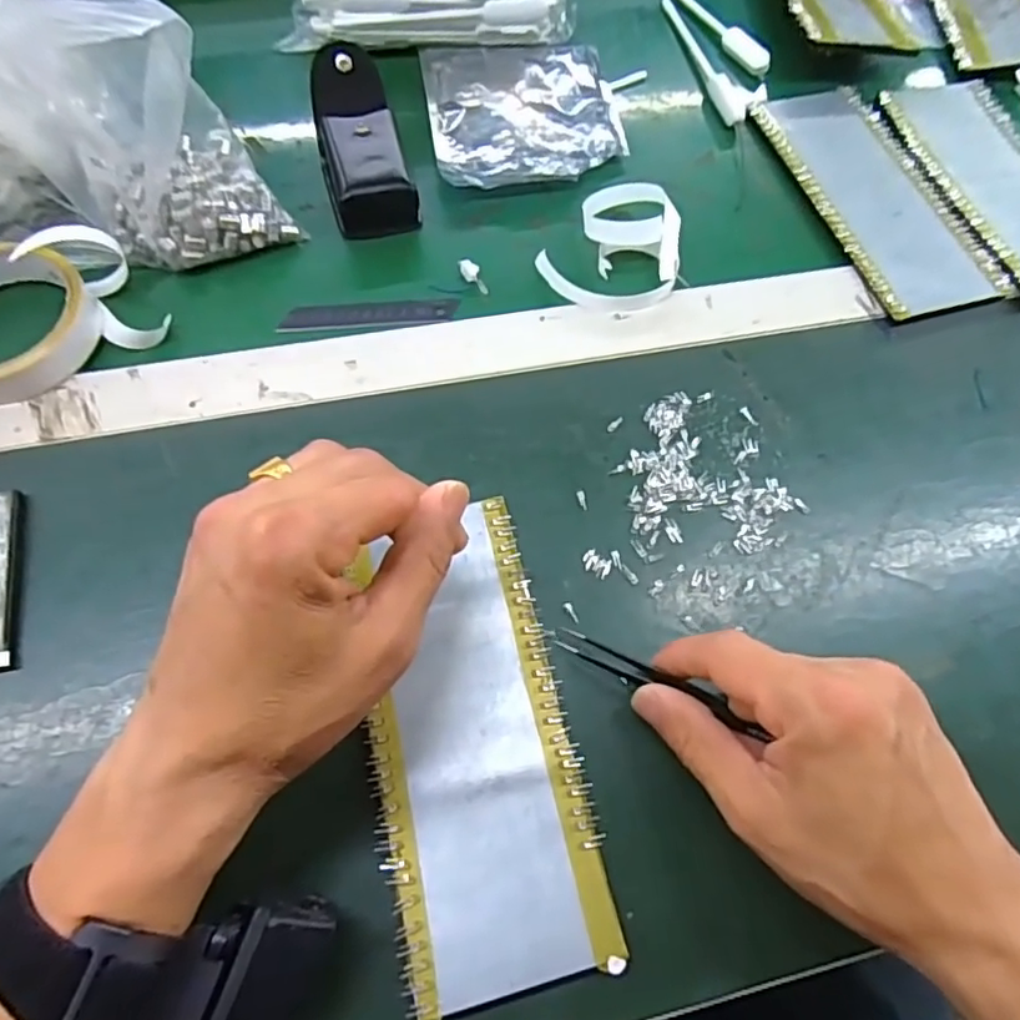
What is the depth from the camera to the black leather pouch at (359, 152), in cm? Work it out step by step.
Opposite edges: (326, 44), (386, 235)
Real size across the line of sight: about 12.5 cm
Apparent size = sqrt((386 - 326)^2 + (235 - 44)^2) = 200 px
Focal length: about 700 px
Distance from the camera = focal length * real size / apparent size = 700 * 12.5 / 200 = 43.8 cm
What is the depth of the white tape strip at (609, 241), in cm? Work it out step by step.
Opposite edges: (534, 262), (680, 262)
Real size across the line of sight: about 8.7 cm
Apparent size = 680 - 534 = 146 px
Distance from the camera = focal length * real size / apparent size = 700 * 8.7 / 146 = 41.7 cm
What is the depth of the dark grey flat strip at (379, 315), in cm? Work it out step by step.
Opposite edges: (282, 320), (457, 310)
Real size across the line of sight: about 10.0 cm
Apparent size = sqrt((457 - 282)^2 + (320 - 310)^2) = 175 px
Distance from the camera = focal length * real size / apparent size = 700 * 10.0 / 175 = 40.0 cm
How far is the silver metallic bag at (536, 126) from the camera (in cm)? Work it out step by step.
Opposite edges: (427, 117), (619, 117)
Real size across the line of sight: about 12.8 cm
Apparent size = 619 - 427 = 192 px
Distance from the camera = focal length * real size / apparent size = 700 * 12.8 / 192 = 46.7 cm
